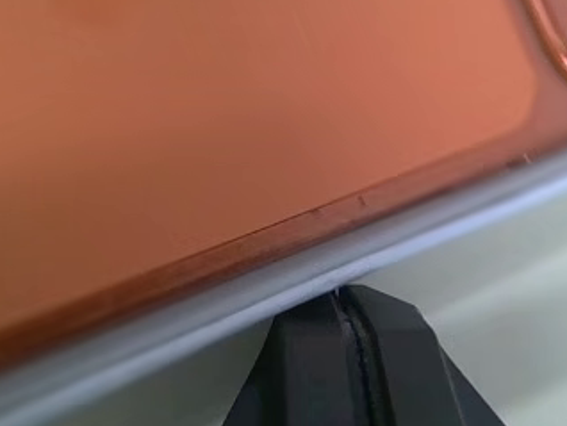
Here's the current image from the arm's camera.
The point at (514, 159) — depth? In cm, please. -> Looks like 10.1 centimeters.
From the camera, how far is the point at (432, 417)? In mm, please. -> 66 millimeters, roughly.
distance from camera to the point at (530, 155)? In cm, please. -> The point at (530, 155) sits about 10.3 centimeters away.
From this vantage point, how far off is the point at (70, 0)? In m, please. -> Approximately 0.080 meters.
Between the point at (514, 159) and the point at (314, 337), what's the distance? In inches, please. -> approx 1.8 inches
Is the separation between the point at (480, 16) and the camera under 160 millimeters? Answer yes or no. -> Yes.
